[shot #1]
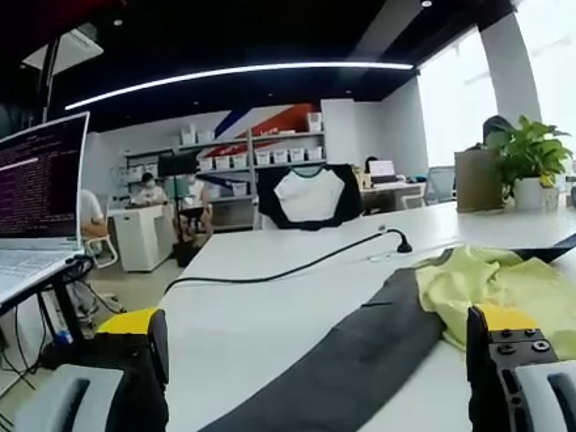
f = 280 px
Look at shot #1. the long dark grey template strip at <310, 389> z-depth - 9 in.
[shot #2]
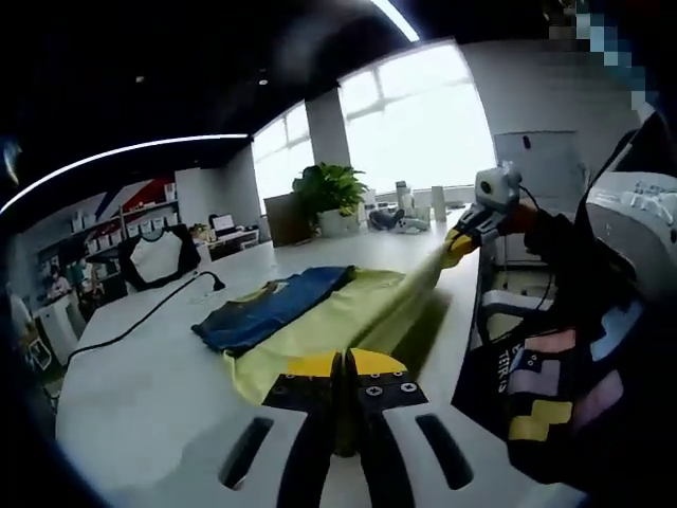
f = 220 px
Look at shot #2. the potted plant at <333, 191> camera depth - 40 in.
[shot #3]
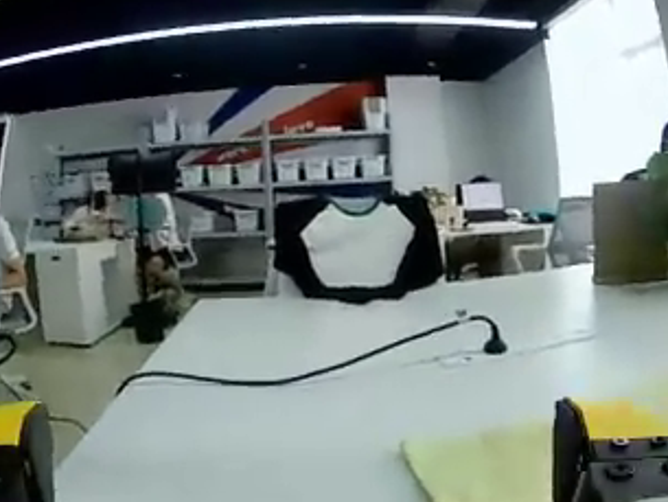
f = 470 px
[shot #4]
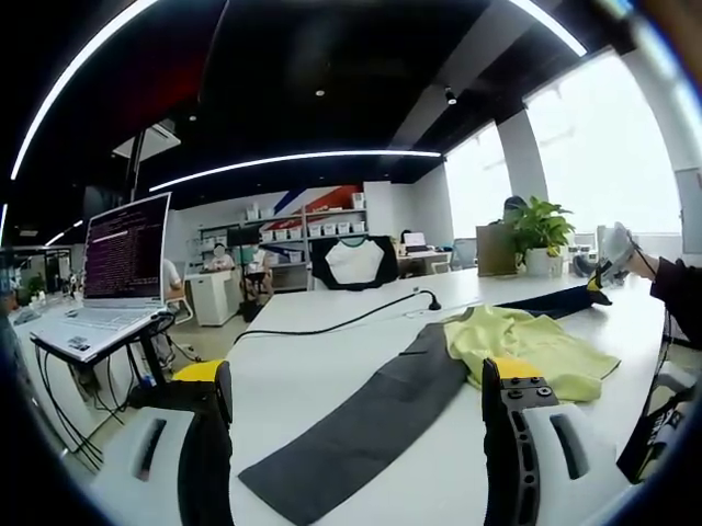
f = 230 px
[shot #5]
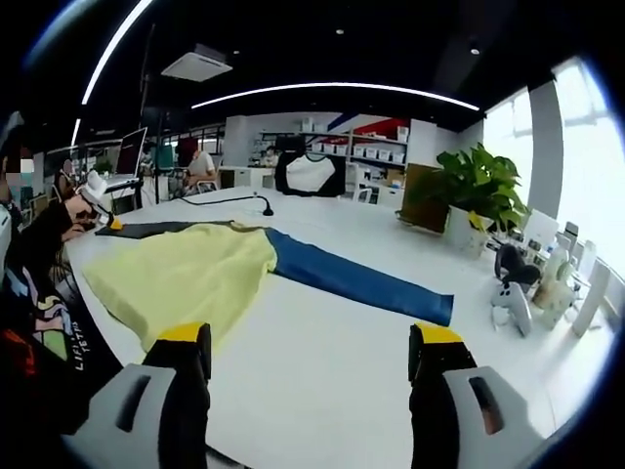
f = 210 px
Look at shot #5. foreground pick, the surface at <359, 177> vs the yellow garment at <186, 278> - The yellow garment at <186, 278>.
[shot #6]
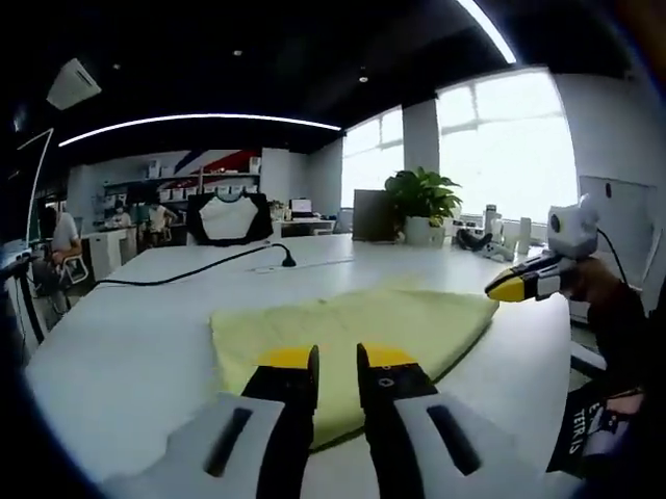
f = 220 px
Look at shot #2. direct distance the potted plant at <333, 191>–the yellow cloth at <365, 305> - 30 in.
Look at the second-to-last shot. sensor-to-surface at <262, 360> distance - 7 in.
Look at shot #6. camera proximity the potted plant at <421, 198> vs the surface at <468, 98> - The potted plant at <421, 198>.
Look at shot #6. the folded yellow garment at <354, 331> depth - 9 in.
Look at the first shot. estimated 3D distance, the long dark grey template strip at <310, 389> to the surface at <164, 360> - 8 in.
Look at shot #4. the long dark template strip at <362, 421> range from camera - 9 in.
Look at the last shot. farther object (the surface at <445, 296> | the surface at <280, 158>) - The surface at <280, 158>.
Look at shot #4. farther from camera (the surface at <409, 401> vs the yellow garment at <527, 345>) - The yellow garment at <527, 345>.
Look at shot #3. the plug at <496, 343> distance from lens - 26 in.
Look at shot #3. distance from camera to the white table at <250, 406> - 21 in.
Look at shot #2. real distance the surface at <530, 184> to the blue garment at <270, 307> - 83 in.
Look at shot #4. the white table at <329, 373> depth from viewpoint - 14 in.
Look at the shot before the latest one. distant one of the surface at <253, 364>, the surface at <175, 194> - The surface at <175, 194>.
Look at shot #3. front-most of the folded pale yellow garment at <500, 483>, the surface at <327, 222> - The folded pale yellow garment at <500, 483>.
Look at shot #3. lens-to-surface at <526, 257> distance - 122 in.
